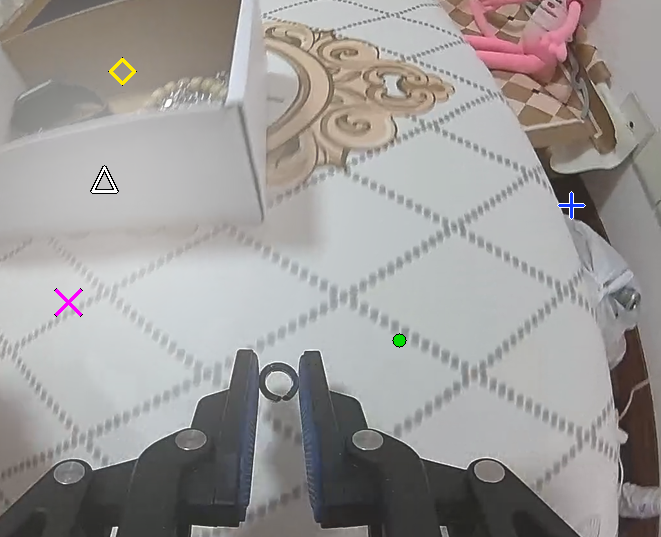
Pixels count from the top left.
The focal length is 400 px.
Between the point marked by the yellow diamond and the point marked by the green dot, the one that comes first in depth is the point marked by the green dot.
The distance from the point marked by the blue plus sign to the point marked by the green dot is 68.5 centimeters.
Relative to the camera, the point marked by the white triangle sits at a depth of 13.9 centimeters.
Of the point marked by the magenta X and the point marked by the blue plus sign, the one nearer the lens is the point marked by the magenta X.
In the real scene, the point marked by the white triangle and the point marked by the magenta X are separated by 6.5 centimeters, point to point.
